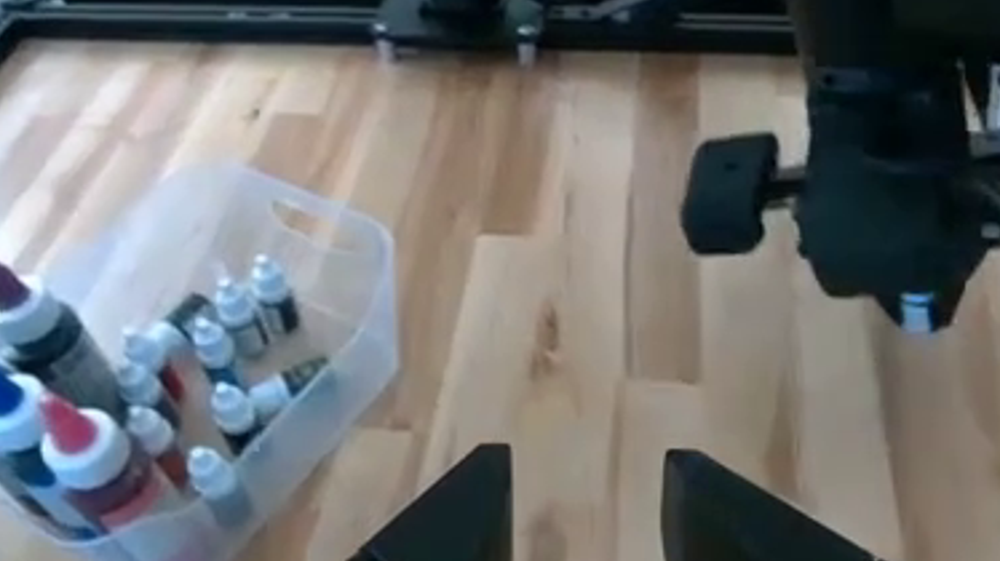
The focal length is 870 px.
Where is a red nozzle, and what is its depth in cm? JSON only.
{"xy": [73, 431], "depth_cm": 32.7}
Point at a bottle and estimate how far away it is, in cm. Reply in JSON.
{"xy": [49, 351], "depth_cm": 37.6}
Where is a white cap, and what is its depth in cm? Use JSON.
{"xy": [233, 410], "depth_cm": 41.9}
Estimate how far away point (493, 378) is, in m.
0.46
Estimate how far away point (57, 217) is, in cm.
56.5
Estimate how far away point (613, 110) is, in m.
0.61
